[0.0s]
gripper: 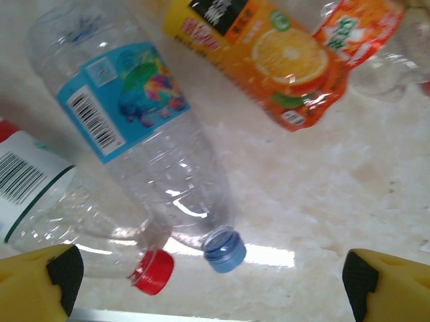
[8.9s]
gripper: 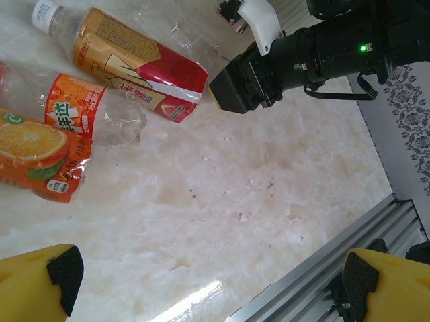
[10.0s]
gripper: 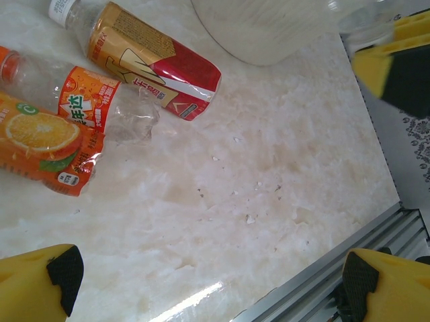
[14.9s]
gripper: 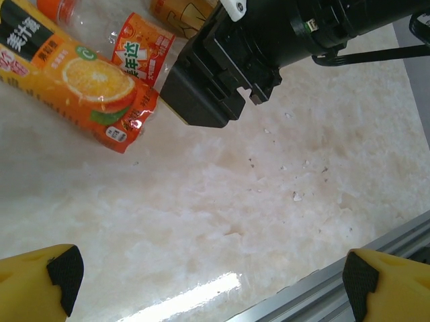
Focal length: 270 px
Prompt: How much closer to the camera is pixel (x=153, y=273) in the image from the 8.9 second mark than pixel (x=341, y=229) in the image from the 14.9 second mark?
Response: 10 centimeters

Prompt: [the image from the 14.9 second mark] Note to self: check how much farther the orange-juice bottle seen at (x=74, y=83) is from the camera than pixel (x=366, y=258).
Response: 10 centimeters

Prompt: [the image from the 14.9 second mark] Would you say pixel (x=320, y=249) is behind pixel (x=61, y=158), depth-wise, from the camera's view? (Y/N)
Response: Y

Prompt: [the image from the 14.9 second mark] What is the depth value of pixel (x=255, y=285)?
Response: 29 centimeters

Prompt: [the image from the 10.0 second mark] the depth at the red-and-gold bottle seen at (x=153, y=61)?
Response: 27 centimeters

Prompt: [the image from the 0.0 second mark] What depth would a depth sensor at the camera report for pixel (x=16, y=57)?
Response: 19 centimeters

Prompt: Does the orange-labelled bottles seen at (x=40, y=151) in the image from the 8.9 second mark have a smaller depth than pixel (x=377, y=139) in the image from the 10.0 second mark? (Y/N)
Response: Y

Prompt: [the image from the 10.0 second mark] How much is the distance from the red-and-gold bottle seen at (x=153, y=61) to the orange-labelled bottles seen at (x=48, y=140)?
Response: 13 centimeters

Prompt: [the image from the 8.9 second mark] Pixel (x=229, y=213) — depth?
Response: 36 centimeters

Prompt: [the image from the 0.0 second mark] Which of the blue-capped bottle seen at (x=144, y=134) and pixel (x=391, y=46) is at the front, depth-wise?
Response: the blue-capped bottle seen at (x=144, y=134)

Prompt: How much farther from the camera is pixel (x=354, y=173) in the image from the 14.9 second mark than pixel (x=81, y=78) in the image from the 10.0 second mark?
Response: 20 centimeters

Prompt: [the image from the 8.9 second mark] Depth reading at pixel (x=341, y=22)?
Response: 23 centimeters

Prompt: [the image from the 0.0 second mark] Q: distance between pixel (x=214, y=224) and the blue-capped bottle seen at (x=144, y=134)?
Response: 8 centimeters

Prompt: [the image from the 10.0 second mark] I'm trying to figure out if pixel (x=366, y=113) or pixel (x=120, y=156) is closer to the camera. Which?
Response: pixel (x=120, y=156)

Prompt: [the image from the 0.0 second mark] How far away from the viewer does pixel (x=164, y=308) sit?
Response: 24 centimeters

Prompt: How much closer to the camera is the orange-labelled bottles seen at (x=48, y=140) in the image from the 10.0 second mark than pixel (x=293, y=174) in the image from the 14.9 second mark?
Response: 16 centimeters

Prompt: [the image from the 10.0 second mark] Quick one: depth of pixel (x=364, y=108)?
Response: 63 centimeters

